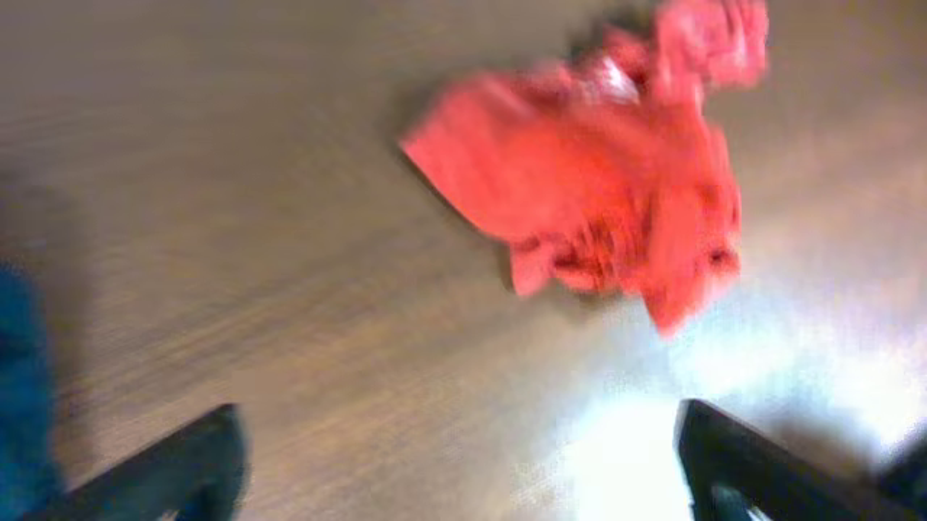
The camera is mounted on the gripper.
Is the navy garment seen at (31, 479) positioned less than 20 centimetres from the arm's fingertips? True or false?
false
Along the approach direction, how far is the red cloth seen at (577, 164) past the fingertips in centimeters? Just the number.
26.4
How far across, left or right, is the red cloth seen at (577, 164) from the jaws in centimeters? Just the number. Use signs: + is right.
+8.0
